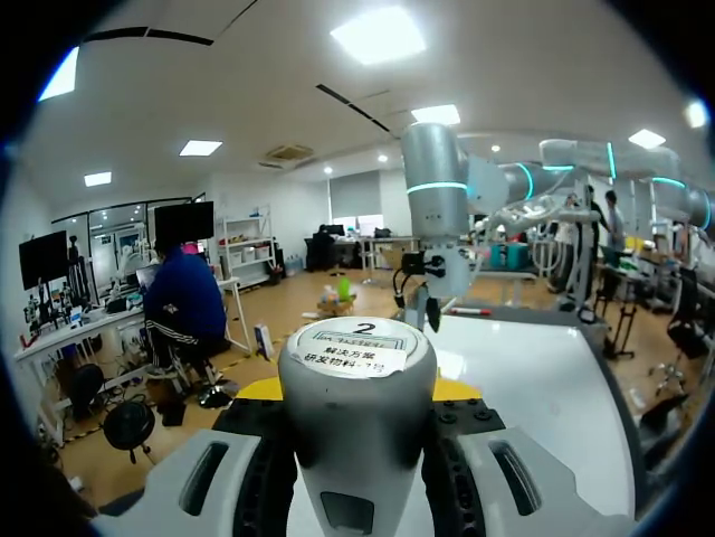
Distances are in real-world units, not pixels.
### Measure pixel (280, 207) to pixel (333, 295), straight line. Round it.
The estimated distance from pixel (333, 295) to pixel (280, 207) is 329 centimeters.

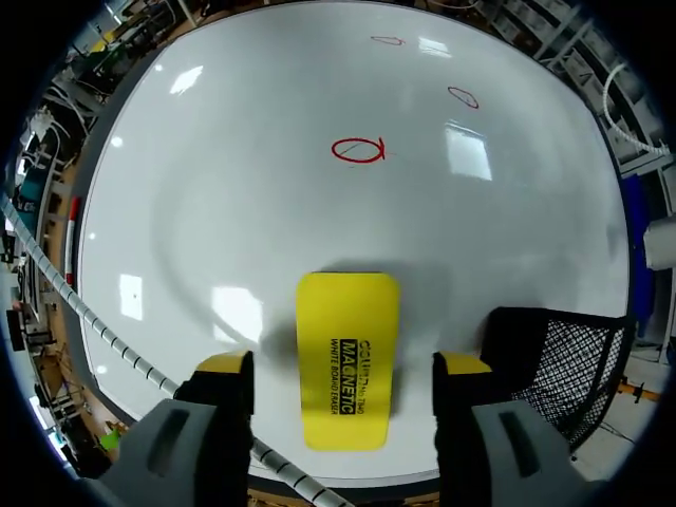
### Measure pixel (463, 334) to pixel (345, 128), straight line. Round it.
The estimated distance from pixel (345, 128) to pixel (463, 334) is 16 centimeters.

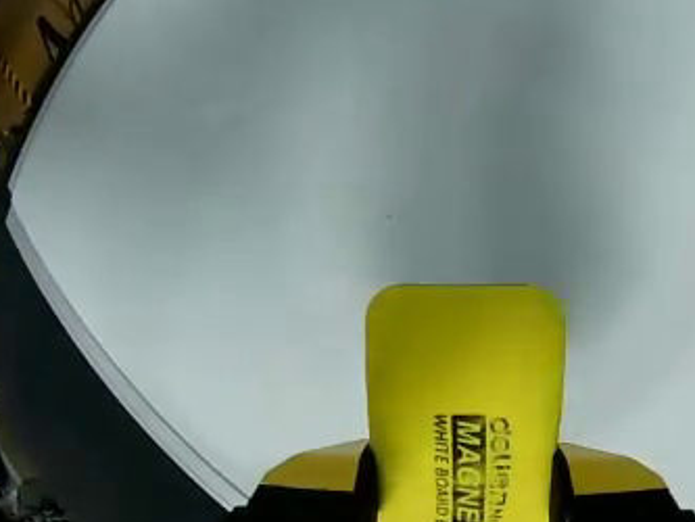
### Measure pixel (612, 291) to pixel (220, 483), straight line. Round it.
The estimated distance from pixel (220, 483) to pixel (612, 291) is 22 centimeters.

